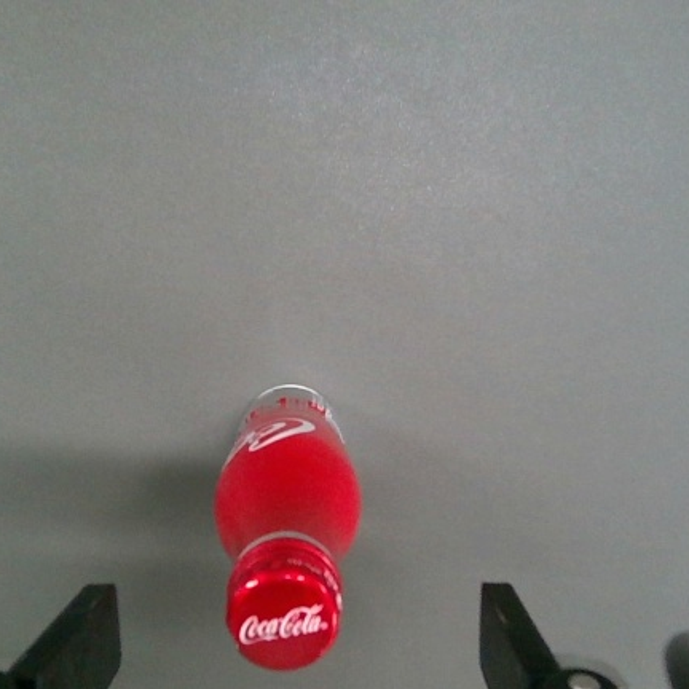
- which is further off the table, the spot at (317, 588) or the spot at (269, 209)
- The spot at (317, 588)
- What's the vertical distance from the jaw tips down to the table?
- Around 6.5 inches
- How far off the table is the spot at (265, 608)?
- Around 7.4 inches
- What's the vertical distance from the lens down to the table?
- Around 12.2 inches
